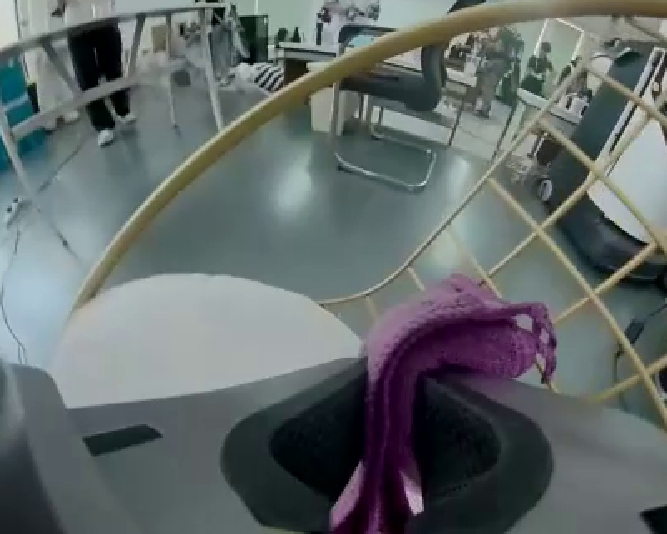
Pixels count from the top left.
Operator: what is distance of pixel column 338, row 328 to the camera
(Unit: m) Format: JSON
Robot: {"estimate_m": 0.172}
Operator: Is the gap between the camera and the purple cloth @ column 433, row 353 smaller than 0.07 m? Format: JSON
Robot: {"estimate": false}
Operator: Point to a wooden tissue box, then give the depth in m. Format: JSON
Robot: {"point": null, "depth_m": null}
